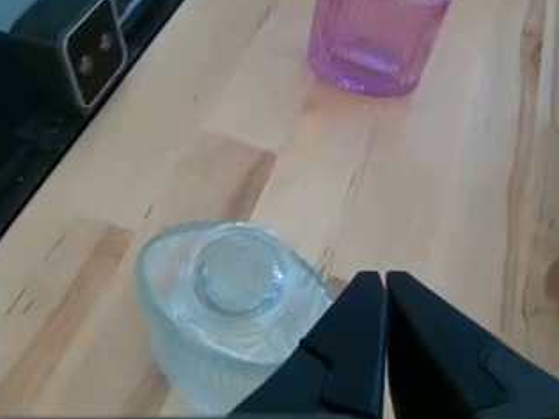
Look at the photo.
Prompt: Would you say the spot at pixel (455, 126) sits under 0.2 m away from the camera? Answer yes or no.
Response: No.

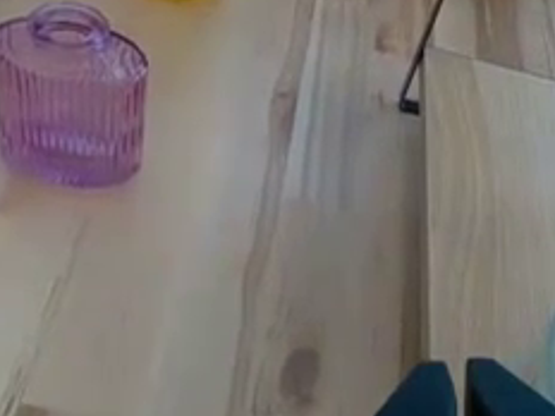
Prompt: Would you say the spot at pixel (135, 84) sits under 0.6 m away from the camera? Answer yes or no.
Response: Yes.

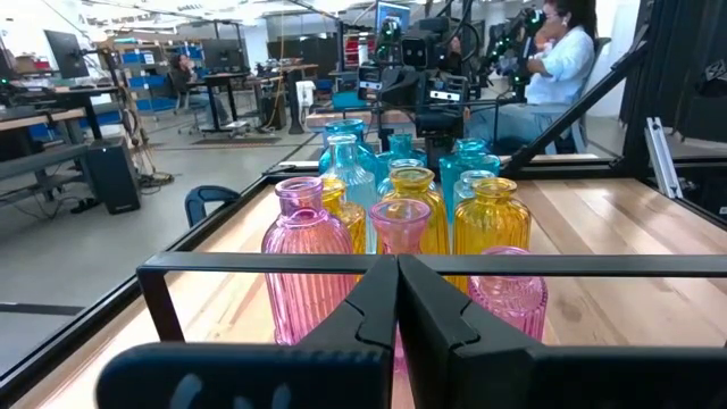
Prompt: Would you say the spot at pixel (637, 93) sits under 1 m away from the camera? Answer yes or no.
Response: Yes.

